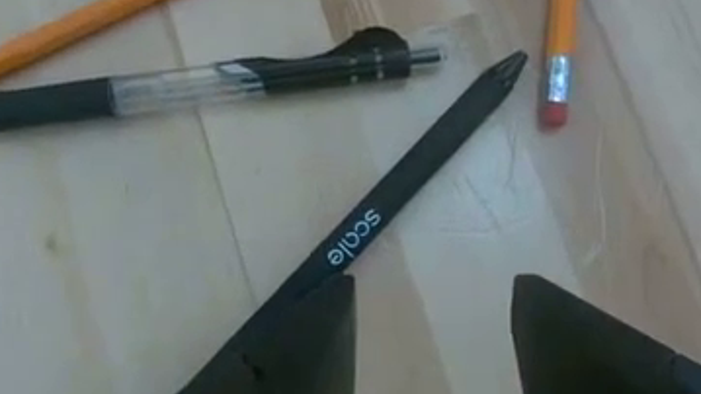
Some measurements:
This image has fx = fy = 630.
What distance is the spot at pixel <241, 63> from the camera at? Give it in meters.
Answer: approx. 0.179 m
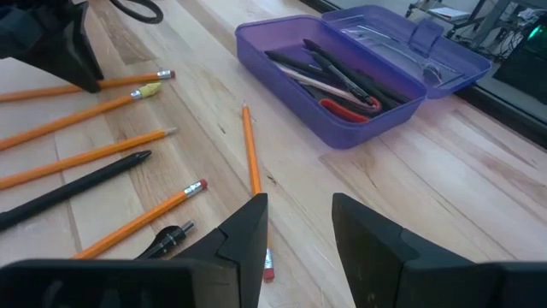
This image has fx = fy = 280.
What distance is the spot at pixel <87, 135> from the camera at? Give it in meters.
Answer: approx. 0.250 m
